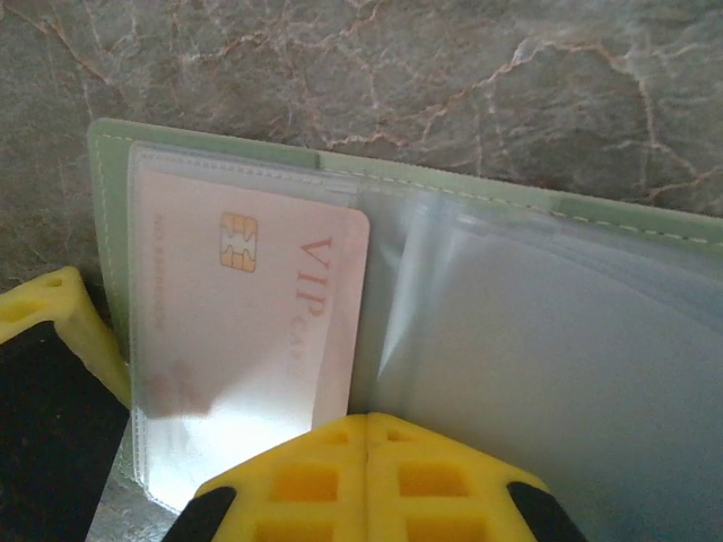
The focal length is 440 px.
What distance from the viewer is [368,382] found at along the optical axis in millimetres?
94

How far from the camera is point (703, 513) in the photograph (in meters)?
0.07

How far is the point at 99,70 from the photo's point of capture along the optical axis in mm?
108

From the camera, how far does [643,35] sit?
0.06 meters

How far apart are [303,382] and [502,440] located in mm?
44

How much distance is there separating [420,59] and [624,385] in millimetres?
66

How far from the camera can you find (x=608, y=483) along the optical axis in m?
0.08

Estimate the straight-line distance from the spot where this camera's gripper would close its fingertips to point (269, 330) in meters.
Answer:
0.03

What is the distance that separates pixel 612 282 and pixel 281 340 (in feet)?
0.22

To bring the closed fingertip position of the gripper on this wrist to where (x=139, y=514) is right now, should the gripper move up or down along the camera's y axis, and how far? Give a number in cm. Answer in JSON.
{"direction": "down", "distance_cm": 4.4}

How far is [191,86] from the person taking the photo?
0.10 metres

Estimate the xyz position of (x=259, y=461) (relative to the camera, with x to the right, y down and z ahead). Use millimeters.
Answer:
(-17, 31, 71)

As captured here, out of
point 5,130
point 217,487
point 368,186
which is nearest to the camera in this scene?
point 217,487

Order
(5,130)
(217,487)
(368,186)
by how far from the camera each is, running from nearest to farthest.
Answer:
(217,487) < (368,186) < (5,130)

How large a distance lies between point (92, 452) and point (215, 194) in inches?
2.67

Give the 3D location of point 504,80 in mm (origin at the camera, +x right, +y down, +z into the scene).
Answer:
(23, -31, 72)

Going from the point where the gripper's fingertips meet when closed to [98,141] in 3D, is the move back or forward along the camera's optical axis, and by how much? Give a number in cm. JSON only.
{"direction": "forward", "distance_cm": 2.0}

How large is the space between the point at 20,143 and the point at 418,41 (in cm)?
12.0

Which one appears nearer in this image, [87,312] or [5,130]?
[87,312]

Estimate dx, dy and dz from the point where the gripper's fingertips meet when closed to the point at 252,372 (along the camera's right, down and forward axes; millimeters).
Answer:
(-27, -10, 11)

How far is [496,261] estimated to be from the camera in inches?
3.08

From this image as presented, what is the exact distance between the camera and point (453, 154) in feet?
0.26

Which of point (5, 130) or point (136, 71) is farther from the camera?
point (5, 130)

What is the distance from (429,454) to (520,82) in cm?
6.3

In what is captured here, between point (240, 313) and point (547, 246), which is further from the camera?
point (240, 313)

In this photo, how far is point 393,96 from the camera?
8.0 cm

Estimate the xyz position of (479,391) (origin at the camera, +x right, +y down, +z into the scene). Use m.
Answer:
(0.022, 0.024, 0.085)
